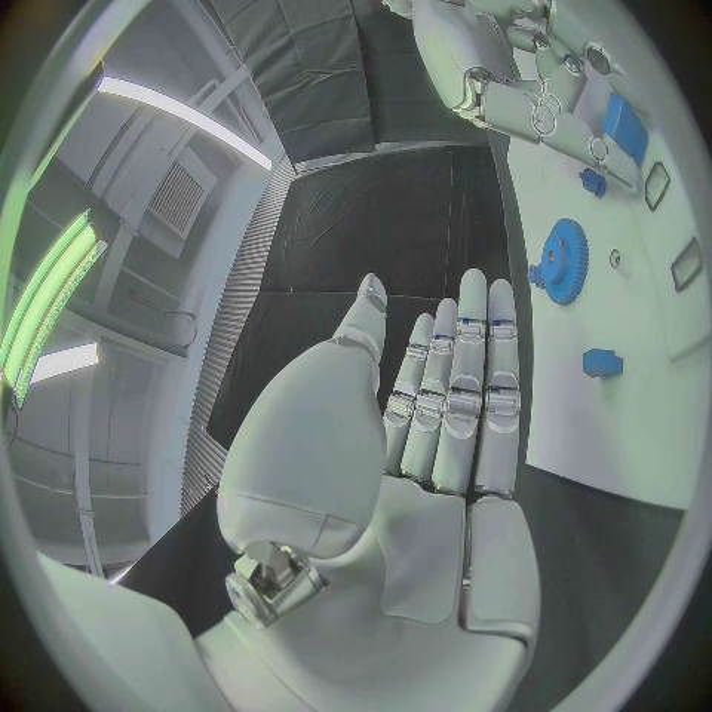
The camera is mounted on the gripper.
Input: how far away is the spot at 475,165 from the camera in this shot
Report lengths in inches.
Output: 28.5 inches
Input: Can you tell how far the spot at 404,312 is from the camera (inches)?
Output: 29.0 inches
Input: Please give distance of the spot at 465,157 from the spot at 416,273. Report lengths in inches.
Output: 26.0 inches
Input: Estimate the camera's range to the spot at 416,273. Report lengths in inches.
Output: 29.2 inches
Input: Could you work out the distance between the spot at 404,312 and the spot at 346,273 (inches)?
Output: 12.4 inches
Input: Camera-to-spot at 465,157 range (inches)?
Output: 29.7 inches
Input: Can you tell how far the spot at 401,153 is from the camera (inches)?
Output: 35.8 inches
